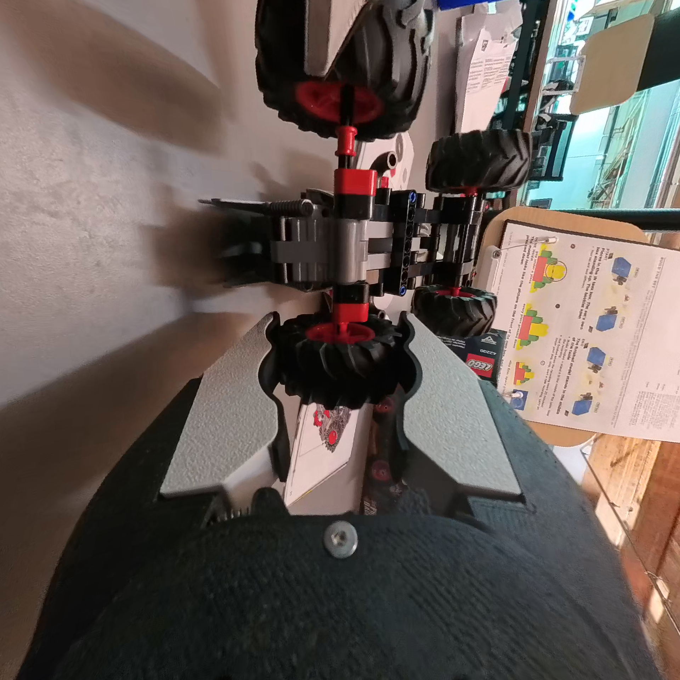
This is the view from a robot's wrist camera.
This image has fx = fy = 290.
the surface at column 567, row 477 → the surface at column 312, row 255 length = 98 millimeters
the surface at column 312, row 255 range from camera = 108 millimeters
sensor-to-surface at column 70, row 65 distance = 89 millimeters
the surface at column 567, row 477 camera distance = 63 millimeters
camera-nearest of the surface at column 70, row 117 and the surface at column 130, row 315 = the surface at column 70, row 117
